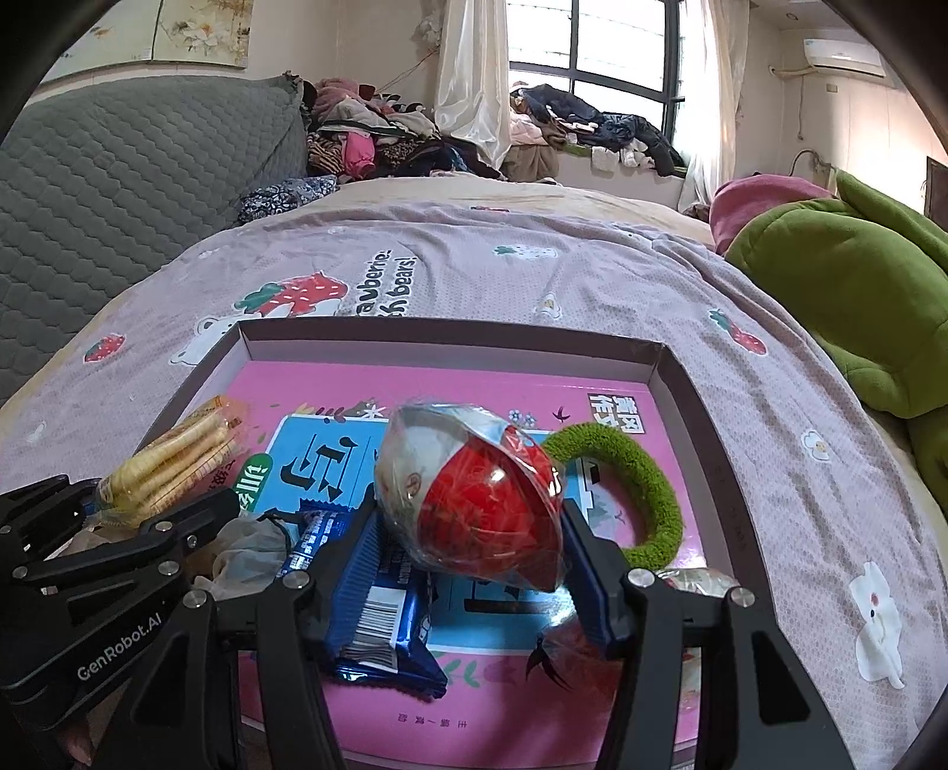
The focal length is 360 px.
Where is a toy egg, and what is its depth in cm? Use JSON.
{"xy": [474, 497], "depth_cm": 9.0}
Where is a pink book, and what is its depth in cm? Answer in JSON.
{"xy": [515, 390], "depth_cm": 21.5}
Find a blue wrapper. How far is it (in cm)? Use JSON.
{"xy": [379, 616], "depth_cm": 9.8}
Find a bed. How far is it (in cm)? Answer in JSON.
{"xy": [592, 278], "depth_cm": 35.0}
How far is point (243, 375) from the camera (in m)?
0.219
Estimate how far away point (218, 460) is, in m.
0.140
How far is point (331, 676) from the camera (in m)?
0.101
